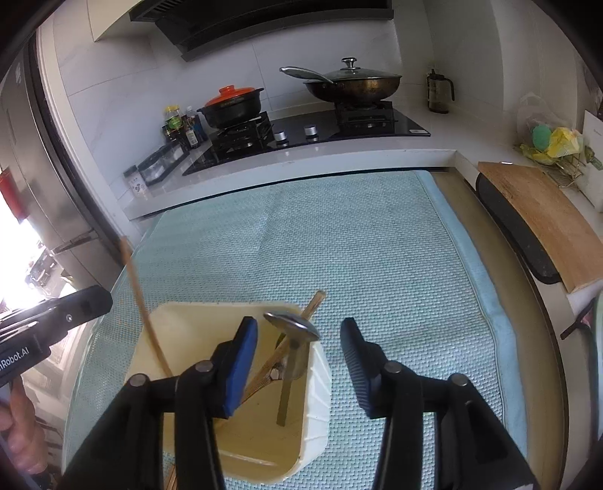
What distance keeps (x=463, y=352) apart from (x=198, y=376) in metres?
0.274

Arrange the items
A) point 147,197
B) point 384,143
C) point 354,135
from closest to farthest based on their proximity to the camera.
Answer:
point 384,143
point 354,135
point 147,197

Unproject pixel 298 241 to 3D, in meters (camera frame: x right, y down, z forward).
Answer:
(0.002, -0.034, 0.399)

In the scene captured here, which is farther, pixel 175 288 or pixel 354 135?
pixel 354 135

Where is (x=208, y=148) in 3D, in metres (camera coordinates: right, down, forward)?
(-0.368, -0.461, 0.824)

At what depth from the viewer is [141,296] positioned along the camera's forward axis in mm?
394

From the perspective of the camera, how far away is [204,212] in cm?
54.4

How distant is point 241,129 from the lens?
0.684 meters

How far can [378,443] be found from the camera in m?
0.170

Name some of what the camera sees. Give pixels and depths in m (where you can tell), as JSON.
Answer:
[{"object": "ladle", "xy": [292, 331]}, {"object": "holder", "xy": [316, 380], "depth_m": 0.135}]

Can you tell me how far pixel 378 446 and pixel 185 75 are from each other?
133.8 centimetres

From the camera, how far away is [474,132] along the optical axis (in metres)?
0.484

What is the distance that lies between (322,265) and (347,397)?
0.196m

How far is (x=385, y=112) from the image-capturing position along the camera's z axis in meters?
0.571

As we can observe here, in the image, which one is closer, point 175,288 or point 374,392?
point 374,392

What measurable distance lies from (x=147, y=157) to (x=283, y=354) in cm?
96.6

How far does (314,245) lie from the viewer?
1.254 ft

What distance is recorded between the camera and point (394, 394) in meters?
0.062
